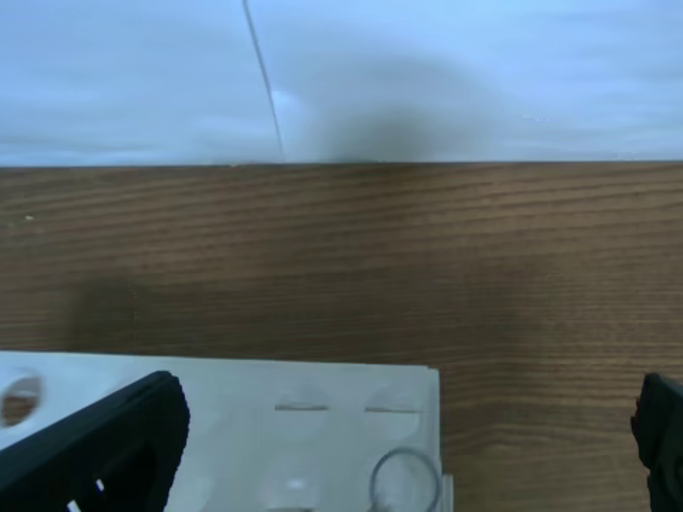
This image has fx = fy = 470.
**How far would the fingers have to move in a straight line to touch the white perforated plastic rack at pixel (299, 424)? A rough figure will do.**
Approx. 0.07 m.

